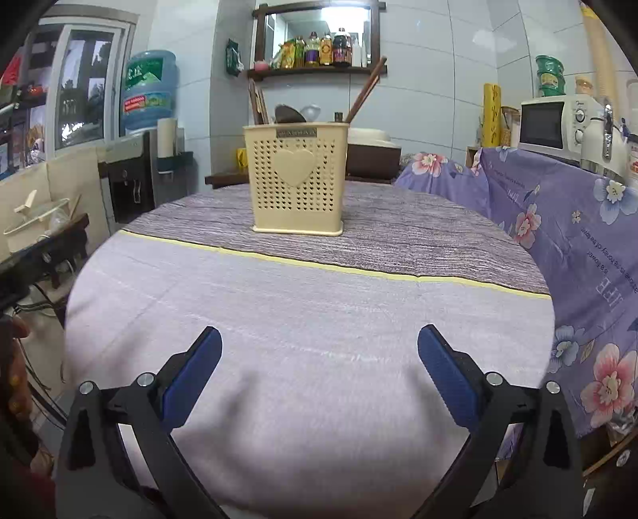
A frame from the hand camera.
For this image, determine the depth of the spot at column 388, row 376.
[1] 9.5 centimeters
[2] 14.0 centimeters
2
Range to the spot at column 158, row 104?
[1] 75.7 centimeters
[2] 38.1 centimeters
1
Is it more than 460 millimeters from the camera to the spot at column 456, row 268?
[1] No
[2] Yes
1
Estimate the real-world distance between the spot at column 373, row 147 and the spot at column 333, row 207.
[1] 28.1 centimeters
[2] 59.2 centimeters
2
